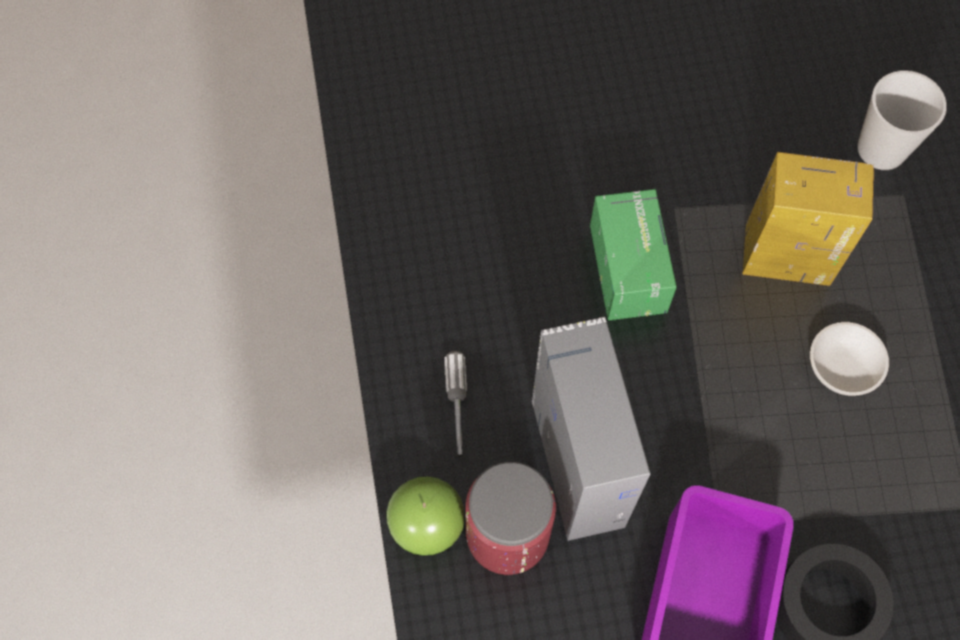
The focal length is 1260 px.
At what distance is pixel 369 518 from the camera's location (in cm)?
230.0

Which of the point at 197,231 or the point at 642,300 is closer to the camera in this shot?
the point at 642,300

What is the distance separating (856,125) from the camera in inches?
59.93

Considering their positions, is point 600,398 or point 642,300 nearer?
point 600,398

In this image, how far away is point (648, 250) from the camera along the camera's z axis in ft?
4.51

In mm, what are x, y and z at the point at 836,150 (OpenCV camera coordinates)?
(426, -203, 1509)

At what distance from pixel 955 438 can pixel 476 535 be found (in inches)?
21.65

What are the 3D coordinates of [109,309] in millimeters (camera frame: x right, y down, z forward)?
(-721, -20, 2456)

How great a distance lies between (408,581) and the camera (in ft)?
4.30

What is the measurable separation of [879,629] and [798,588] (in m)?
0.09

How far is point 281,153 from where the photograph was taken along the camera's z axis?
8.499 ft

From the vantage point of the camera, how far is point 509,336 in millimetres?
1416

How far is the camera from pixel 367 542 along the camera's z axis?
2.28m

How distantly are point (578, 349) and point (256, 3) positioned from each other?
1800mm

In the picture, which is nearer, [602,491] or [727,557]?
[602,491]

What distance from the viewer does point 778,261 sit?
1.40 metres

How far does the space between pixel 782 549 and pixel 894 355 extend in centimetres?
30.4
